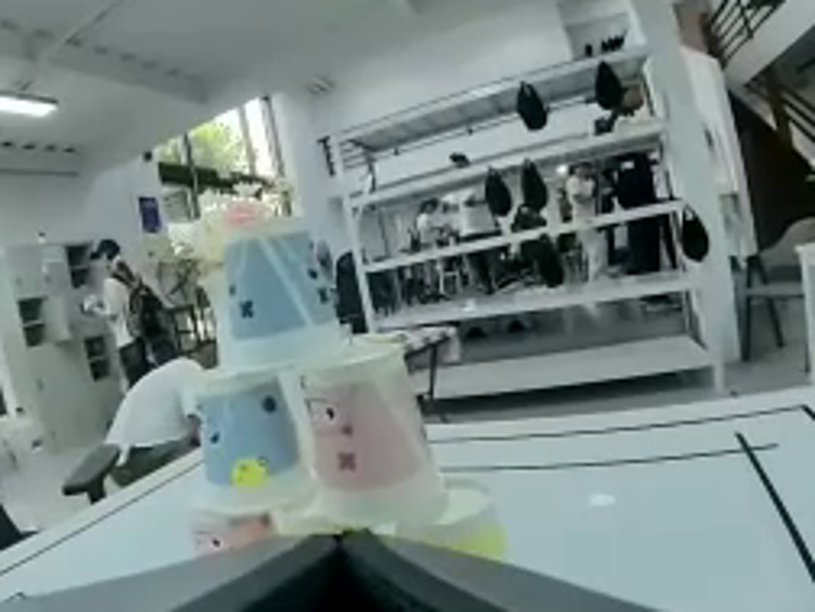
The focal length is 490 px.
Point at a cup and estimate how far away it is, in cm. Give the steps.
Location: (257, 471)
Edge pixels: (242, 372), (262, 513)
Apparent size = √((262 - 242)² + (513 - 372)²) = 142 px
Physical size ≈ 8.5 cm
Depth = focal length × physical size / apparent size = 490 × 8.5 / 142 = 29.3 cm
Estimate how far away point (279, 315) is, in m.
0.267
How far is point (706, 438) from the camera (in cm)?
37.9
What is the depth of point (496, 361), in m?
3.332
